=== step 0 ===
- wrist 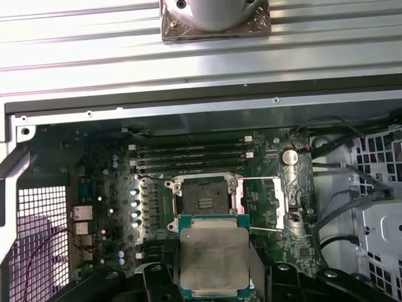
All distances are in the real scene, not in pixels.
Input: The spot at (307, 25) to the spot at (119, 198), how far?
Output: approximately 36.4 cm
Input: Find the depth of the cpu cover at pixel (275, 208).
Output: approximately 32.2 cm
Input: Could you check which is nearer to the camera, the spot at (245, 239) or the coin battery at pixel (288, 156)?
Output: the spot at (245, 239)
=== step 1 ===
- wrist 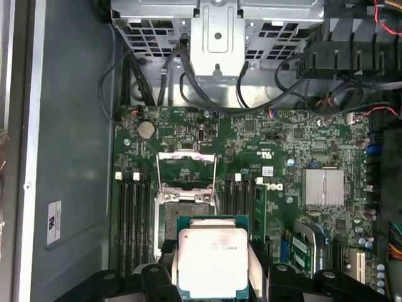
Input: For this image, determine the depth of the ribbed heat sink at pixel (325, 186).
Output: approximately 28.3 cm
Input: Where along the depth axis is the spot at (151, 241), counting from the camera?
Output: approximately 29.3 cm
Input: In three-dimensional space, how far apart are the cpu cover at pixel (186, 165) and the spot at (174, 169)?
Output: approximately 1.6 cm
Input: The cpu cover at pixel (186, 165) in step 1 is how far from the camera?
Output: approximately 29.7 cm
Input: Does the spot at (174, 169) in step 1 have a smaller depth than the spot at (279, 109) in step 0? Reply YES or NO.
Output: NO
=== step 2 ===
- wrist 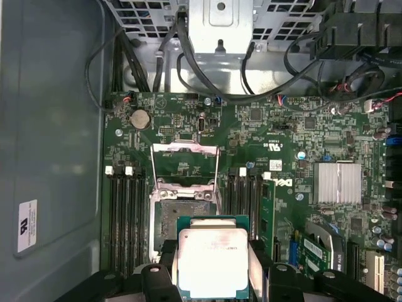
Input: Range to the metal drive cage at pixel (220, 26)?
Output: approximately 18.6 cm
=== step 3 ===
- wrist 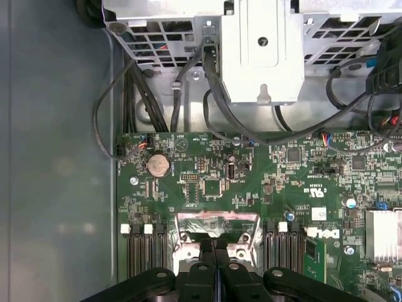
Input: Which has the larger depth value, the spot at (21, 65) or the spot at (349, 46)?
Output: the spot at (349, 46)
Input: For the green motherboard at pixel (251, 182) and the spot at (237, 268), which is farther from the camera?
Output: the green motherboard at pixel (251, 182)
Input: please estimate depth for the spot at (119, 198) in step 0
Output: approximately 32.7 cm
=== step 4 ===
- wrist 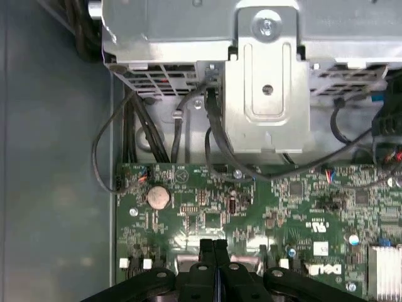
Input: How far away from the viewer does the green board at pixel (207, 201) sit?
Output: approximately 22.5 cm
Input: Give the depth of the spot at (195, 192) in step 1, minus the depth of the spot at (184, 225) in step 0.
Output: 12.8 cm
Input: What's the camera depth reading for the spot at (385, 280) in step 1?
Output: approximately 28.3 cm
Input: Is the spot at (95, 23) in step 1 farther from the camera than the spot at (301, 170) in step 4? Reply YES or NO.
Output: YES
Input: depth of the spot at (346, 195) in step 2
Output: approximately 25.2 cm
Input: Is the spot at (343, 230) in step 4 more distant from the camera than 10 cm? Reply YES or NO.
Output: YES
